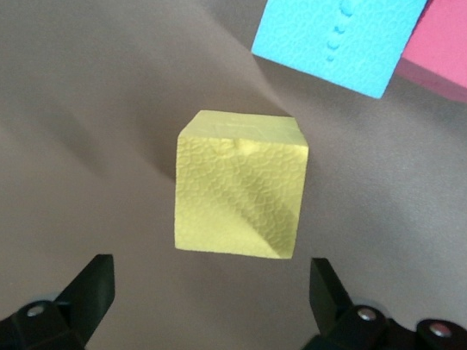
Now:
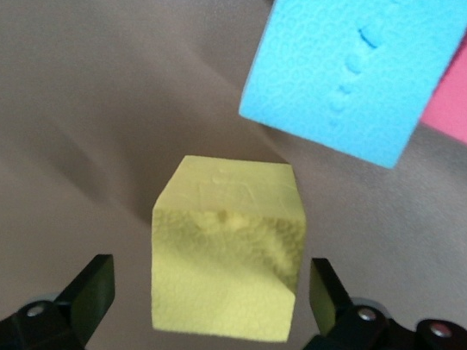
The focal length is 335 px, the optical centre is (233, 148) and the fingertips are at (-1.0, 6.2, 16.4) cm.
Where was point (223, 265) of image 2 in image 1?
[237, 187]
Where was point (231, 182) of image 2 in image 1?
[242, 125]
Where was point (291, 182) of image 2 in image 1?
[295, 126]
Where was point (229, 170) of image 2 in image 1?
[240, 119]
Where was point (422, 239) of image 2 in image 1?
[412, 186]
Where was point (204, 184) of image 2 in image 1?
[219, 126]
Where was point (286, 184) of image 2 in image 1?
[290, 127]
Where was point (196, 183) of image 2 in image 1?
[212, 124]
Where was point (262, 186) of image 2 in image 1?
[269, 128]
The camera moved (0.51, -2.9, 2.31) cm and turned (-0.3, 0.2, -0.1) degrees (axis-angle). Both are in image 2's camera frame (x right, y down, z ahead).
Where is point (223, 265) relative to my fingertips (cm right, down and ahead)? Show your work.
Match in image 1: (237, 187)
Lens distortion: small
With the camera's turn undone = (237, 187) rotated by (0.3, -0.2, 0.1) degrees = (236, 185)
Disparity in y = 185 - 265 = -80 px
Pixels from centre = 185 - 148 = 37 px
Depth = (focal length * move down - pixels from centre * move ahead) / disparity = (335 * (-2.9) - 37 * 2.31) / (-80) = (-971.5 - 85.47) / (-80) = -1056.97 / (-80) = 13.2 cm
Right of the camera = (x - centre x) * depth / focal length = (223 - 233) * 13.2 / 335 = -0.4 cm
Down from the camera = (y - centre y) * depth / focal length = (265 - 148) * 13.2 / 335 = 4.6 cm
From the fingertips = (right, down, depth) - fingertips = (-0.4, 4.6, 13.2) - (-1.0, 6.2, 16.4) = (0.6, -1.6, -3.2) cm
Between the fingers? no
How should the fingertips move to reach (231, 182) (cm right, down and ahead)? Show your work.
Match in image 1: (242, 125)
Lens distortion: small
With the camera's turn undone = (242, 125) rotated by (0.3, -0.2, 0.1) degrees = (241, 123)
Disparity in y = 123 - 182 = -59 px
Pixels from centre = 123 - 148 = -25 px
Depth = (focal length * move down - pixels from centre * move ahead) / disparity = (335 * (-2.9) - (-25) * 2.31) / (-59) = (-971.5 - (-57.75)) / (-59) = -913.75 / (-59) = 15.5 cm
Right of the camera = (x - centre x) * depth / focal length = (231 - 233) * 15.5 / 335 = -0.1 cm
Down from the camera = (y - centre y) * depth / focal length = (182 - 148) * 15.5 / 335 = 1.6 cm
From the fingertips = (right, down, depth) - fingertips = (-0.1, 1.6, 15.5) - (-1.0, 6.2, 16.4) = (0.9, -4.6, -0.9) cm
Between the fingers? no
